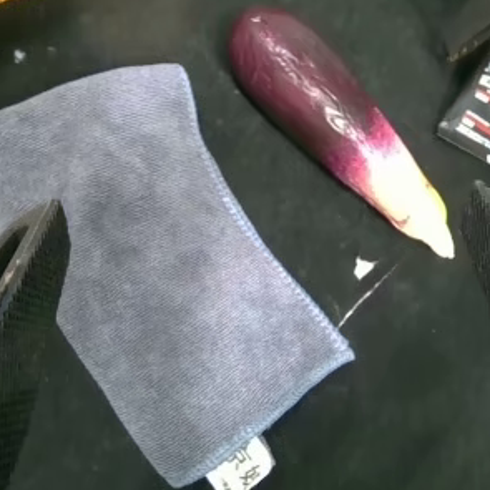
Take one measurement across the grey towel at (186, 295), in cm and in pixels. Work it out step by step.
Actual span ≈ 16.7 cm
Endpoints: (47, 92), (273, 422)
Span in the image = √((273 − 47)² + (422 − 92)²) = 400 px
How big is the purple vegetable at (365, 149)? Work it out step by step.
Actual span ≈ 16.0 cm
Endpoints: (237, 21), (449, 232)
Span in the image = √((449 − 237)² + (232 − 21)²) = 299 px
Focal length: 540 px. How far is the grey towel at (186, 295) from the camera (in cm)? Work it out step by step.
Depth = focal length × actual span / span in the image = 540 × 16.7 / 400 = 22.5 cm
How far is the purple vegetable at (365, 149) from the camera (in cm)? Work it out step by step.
Depth = focal length × actual span / span in the image = 540 × 16.0 / 299 = 28.9 cm
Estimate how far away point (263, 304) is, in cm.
24.2
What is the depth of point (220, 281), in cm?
23.7
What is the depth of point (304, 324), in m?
0.25
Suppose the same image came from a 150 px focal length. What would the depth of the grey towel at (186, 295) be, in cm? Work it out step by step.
Depth = focal length × actual span / span in the image = 150 × 16.7 / 400 = 6.3 cm
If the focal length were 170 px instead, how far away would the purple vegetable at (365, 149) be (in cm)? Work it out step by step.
Depth = focal length × actual span / span in the image = 170 × 16.0 / 299 = 9.1 cm
